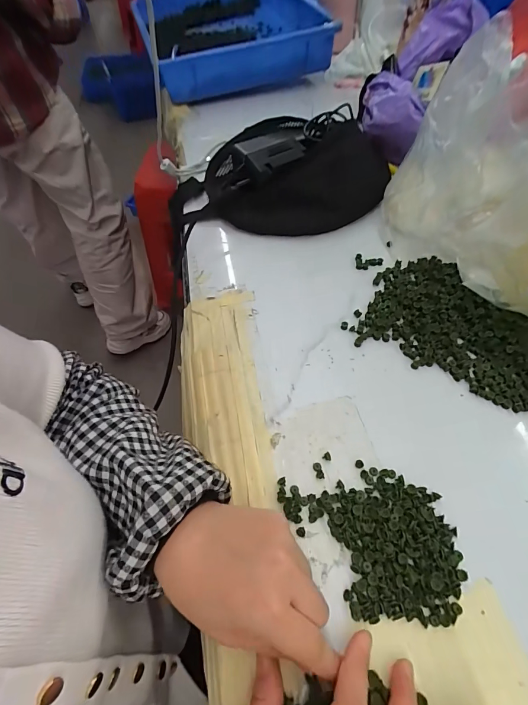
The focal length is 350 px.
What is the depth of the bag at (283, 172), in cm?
48.2
